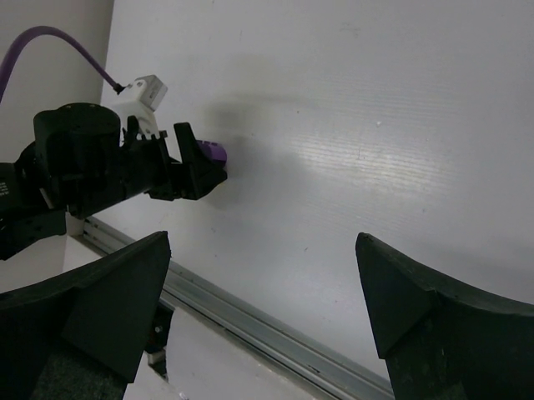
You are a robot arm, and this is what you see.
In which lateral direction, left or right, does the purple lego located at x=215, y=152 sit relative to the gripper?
left
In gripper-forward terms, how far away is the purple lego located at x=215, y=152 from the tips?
approx. 27.9 centimeters
